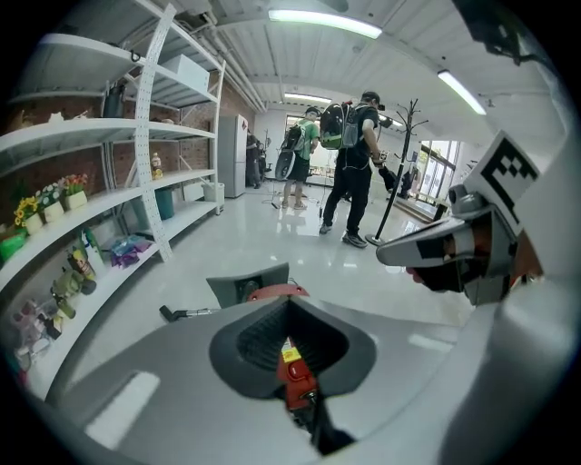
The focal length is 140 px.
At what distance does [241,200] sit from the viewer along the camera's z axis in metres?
2.336

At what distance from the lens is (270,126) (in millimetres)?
3957

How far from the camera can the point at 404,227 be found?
85.34 inches

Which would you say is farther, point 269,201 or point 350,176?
point 269,201

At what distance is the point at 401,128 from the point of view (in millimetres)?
3414

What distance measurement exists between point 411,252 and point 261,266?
0.950 m

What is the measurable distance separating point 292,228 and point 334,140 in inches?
38.98

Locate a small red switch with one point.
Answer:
(293, 371)

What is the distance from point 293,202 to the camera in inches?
100.15

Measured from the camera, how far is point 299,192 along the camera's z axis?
2283mm

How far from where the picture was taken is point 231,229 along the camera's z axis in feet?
4.581

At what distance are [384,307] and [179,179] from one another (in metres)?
1.778

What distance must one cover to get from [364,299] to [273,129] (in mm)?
5264

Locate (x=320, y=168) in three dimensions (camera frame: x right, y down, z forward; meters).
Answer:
(1.090, -2.427, 4.651)

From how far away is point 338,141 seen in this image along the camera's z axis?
98.7 centimetres

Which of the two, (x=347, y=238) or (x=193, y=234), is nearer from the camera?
(x=193, y=234)

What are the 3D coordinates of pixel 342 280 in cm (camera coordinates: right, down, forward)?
(38.3, 32.7, 93.8)

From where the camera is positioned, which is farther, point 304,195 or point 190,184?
point 304,195
